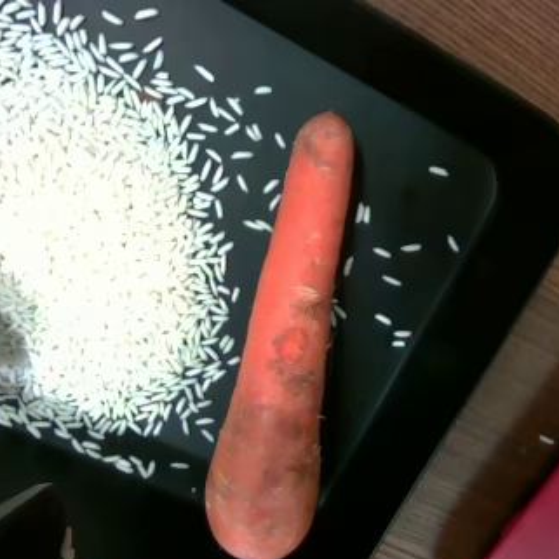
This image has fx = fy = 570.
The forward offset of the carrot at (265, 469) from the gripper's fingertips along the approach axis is 7.4 cm.
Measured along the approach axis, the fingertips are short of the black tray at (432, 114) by 12.4 cm.
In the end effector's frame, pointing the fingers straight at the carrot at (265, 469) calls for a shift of 2.6 cm to the left and 5.5 cm down.
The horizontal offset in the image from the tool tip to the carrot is 2.6 cm to the left.
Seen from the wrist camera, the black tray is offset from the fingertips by 2.9 cm to the right.
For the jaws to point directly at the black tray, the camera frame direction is up.
